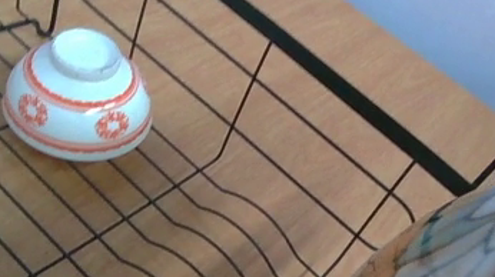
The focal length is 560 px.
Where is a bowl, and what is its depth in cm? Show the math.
Location: (75, 100)
Endpoints: (28, 52), (128, 151)
Apparent size = √((128 − 28)² + (151 − 52)²) = 141 px
Real size ≈ 10.2 cm
Distance from the camera = focal length × real size / apparent size = 560 × 10.2 / 141 = 40.5 cm
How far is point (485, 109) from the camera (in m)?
0.74
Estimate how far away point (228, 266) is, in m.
0.44
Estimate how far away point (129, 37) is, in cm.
56.5
